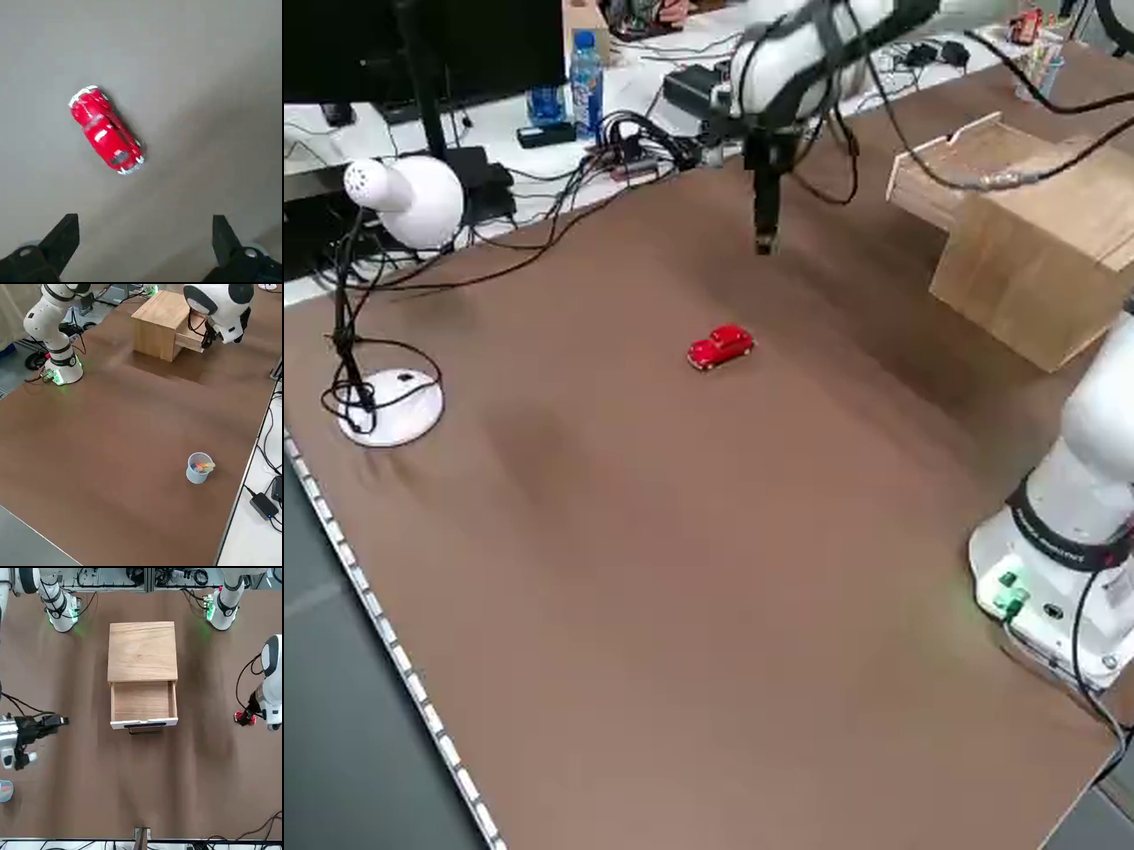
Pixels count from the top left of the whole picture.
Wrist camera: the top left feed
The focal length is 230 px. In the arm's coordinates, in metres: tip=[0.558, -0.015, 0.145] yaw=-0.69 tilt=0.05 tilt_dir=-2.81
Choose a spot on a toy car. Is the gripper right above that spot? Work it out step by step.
Toy car: at (107, 132)
Where the gripper would land: (157, 165)
Offset right in the picture ~ -0.056 m
Offset up in the picture ~ 0.044 m
Picture right, in the arm's axes = (cos(yaw), sin(yaw)) = (cos(-0.69), sin(-0.69)) = (0.771, -0.637)
Picture up, in the arm's axes = (-sin(yaw), cos(yaw)) = (0.637, 0.771)
Move = offset right * picture right + offset up * picture up = -0.056 * (0.771, -0.637) + 0.044 * (0.637, 0.771) = (-0.015, 0.070) m
Target = tip + move = (0.558, -0.015) + (-0.015, 0.070) = (0.543, 0.055) m
Length of the move = sqrt((-0.015)**2 + 0.070**2) = 0.072 m
Lined up (within 0.02 m)? 0.072 >= 0.02, so no
